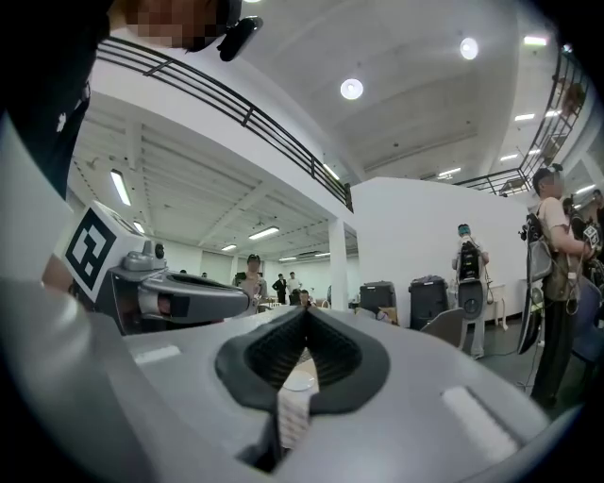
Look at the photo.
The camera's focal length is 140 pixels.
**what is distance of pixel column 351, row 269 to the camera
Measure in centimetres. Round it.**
544

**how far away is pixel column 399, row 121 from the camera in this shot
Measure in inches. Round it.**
132

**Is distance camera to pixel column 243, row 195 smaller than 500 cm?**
yes

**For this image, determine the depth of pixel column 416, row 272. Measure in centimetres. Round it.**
227

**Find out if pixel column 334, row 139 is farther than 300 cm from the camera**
yes

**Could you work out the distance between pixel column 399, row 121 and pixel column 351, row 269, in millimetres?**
5634

